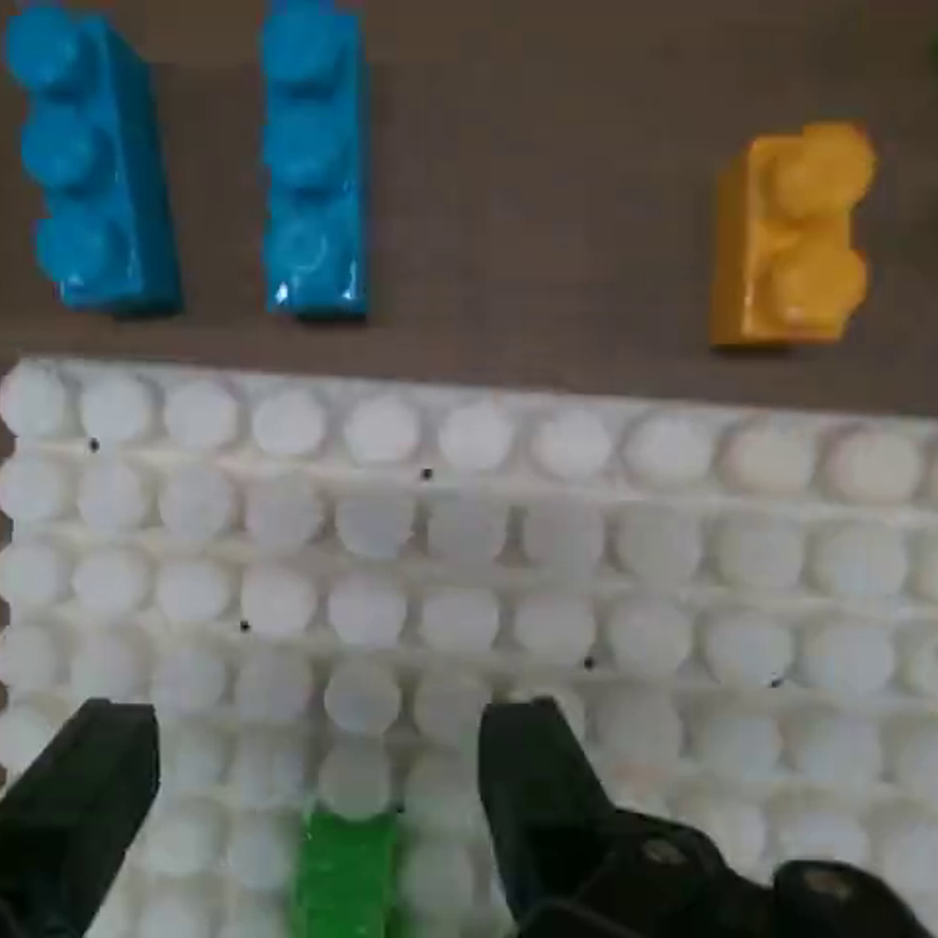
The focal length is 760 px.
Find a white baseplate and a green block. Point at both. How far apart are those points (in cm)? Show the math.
White baseplate: at (311, 565), depth ≈ 26.9 cm
Green block: at (346, 868), depth ≈ 24.6 cm
Gap in the image plane ≈ 9.8 cm
Depth gap = 26.9 − 24.6 = 2.3 cm
Distance = √(gap in the image plane² + depth gap²) = √(9.8² + 2.3²) = 10.1 cm
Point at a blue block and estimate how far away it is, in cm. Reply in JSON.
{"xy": [88, 135], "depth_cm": 24.3}
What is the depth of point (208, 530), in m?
0.266
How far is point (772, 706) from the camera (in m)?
0.249
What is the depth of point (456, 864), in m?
0.264
